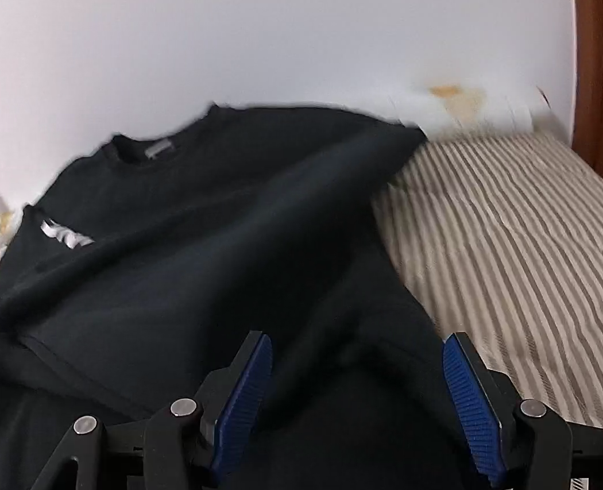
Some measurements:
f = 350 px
> what's the real distance the point at (104, 69) to the striped quilted mattress @ (580, 270)
559 mm
> Looking at this photo, would you say the point at (439, 428) is nearer to the camera than the point at (347, 113)? True or false?
True
> Give an estimate of the distance between the point at (227, 396) and the point at (153, 85).
438 mm
> Give me the depth of the point at (475, 406).
75 mm
> Is it the point at (104, 69) or the striped quilted mattress @ (580, 270) that's farther from the camera?
The point at (104, 69)
> How far away does the point at (227, 396) sit from the point where this was shot?
80 mm
